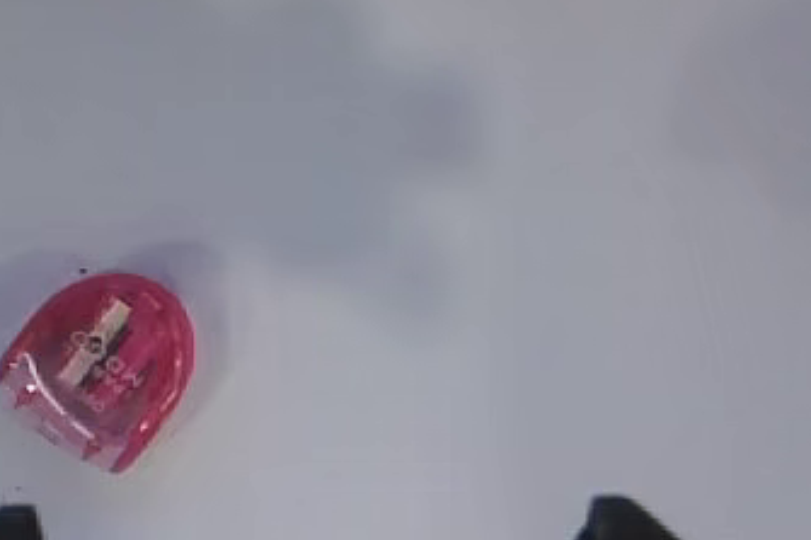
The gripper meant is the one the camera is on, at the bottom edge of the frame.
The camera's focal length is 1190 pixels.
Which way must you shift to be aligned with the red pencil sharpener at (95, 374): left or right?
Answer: left
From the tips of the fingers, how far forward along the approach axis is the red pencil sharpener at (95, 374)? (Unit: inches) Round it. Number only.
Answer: 5
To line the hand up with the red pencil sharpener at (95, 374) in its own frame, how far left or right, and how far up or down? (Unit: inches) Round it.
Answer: left 2; down 2
